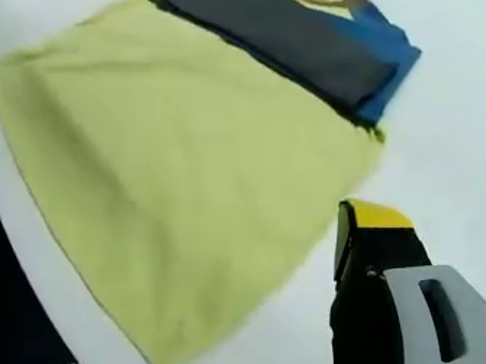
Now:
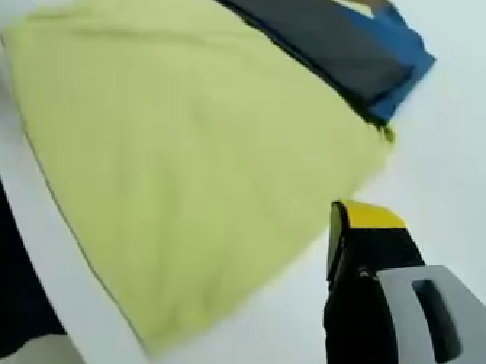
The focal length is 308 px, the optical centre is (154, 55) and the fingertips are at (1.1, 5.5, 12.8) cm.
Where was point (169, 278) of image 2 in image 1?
[170, 298]
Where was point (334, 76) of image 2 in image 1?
[317, 84]
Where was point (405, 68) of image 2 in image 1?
[390, 66]
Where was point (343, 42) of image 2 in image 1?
[323, 49]
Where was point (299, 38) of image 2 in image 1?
[279, 50]
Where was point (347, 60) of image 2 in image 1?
[329, 66]
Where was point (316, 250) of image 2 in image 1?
[319, 253]
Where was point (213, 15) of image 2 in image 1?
[192, 37]
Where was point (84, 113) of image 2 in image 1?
[74, 147]
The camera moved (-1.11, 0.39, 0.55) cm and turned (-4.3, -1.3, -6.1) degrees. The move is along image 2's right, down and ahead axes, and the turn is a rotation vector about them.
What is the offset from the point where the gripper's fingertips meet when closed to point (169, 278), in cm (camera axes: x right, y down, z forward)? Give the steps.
Match in image 1: (170, 298)
Lens distortion: too large to triangulate
Estimated depth: about 15.3 cm
Right of the camera: about 0.9 cm
Down from the camera: about 13.7 cm
From the fingertips = (right, down, depth) - fingertips = (0.9, 13.7, 15.3) - (1.1, 5.5, 12.8) = (-0.2, 8.2, 2.5) cm
Is that point where the fingertips would close? no
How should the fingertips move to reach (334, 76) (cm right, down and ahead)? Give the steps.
Match in image 1: (317, 84)
Lens distortion: too large to triangulate
Estimated depth: about 24.0 cm
Right of the camera: about 15.9 cm
Down from the camera: about 1.9 cm
From the fingertips = (right, down, depth) - fingertips = (15.9, 1.9, 24.0) - (1.1, 5.5, 12.8) = (14.8, -3.6, 11.2) cm
Is that point where the fingertips would close? no
